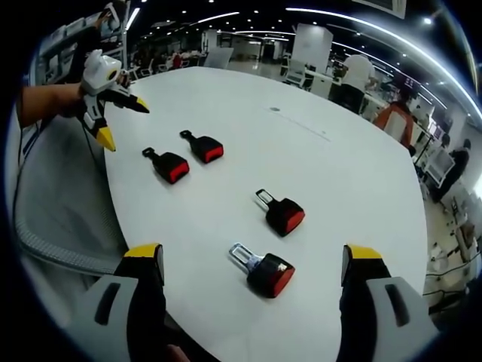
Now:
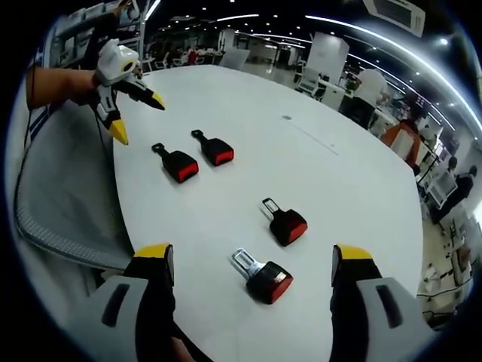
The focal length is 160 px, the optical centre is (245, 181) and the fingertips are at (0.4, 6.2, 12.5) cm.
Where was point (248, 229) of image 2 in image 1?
[244, 223]
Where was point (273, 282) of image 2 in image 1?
[273, 274]
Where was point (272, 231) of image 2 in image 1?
[268, 222]
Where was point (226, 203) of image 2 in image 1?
[219, 198]
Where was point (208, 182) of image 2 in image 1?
[199, 180]
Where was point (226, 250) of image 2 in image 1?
[222, 246]
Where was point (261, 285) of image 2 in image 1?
[262, 279]
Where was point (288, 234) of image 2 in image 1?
[285, 223]
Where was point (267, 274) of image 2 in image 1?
[267, 267]
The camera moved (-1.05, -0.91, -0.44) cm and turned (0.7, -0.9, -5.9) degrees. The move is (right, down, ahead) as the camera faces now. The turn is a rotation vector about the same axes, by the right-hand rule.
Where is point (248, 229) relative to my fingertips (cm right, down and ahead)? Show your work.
Match in image 1: (244, 223)
Lens distortion: small
With the camera's turn undone = (244, 223) rotated by (-0.7, 0.9, 5.9) degrees = (242, 225)
Disparity in x = 242 - 248 = -6 px, too small to triangulate
Estimated depth ≈ 25.3 cm
Right of the camera ≈ 0.5 cm
Down from the camera ≈ 7.9 cm
Offset = (right, down, depth) - fingertips = (0.5, 7.9, 25.3) - (0.4, 6.2, 12.5) = (0.1, 1.7, 12.8) cm
Between the fingers? no
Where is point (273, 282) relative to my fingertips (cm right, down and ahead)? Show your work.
Match in image 1: (273, 274)
Lens distortion: too large to triangulate
Estimated depth ≈ 17.1 cm
Right of the camera ≈ 3.4 cm
Down from the camera ≈ 12.7 cm
Offset = (right, down, depth) - fingertips = (3.4, 12.7, 17.1) - (0.4, 6.2, 12.5) = (3.0, 6.5, 4.6) cm
Between the fingers? no
